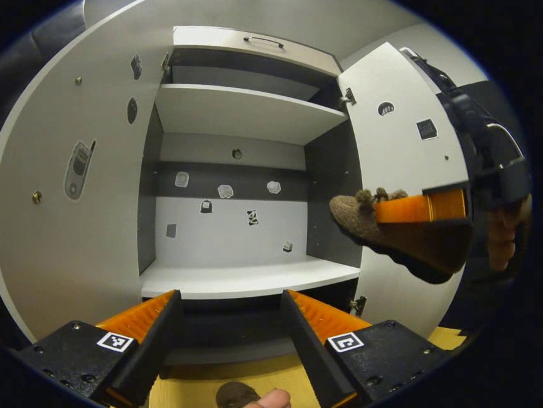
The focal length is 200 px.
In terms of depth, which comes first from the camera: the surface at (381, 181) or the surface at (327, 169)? The surface at (381, 181).
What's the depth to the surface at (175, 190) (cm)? 51.0 cm.
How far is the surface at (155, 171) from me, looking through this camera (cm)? 45.7 cm.
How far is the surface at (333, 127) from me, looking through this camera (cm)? 52.2 cm.
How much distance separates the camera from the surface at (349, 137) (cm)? 46.1 cm.
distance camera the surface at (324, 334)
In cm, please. 8.4 cm.
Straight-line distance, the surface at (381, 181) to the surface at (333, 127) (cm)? 25.0 cm.
